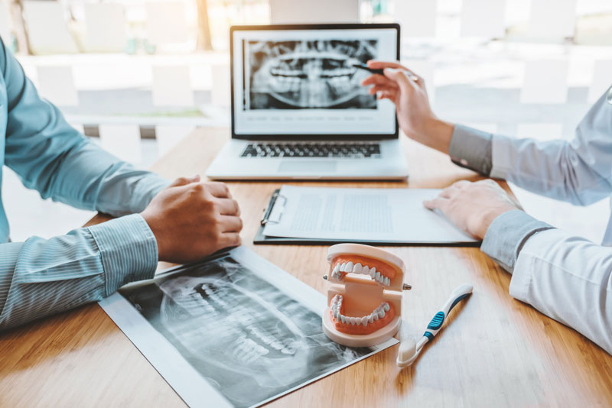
z offset the clipboard located at (294, 241) from the dental teeth model located at (362, 295)	19 centimetres
z offset the white paper document located at (359, 216) from the toothbrush located at (431, 329)	28 centimetres
z offset the laptop keyboard located at (312, 150) from the spot at (109, 302)	48 centimetres
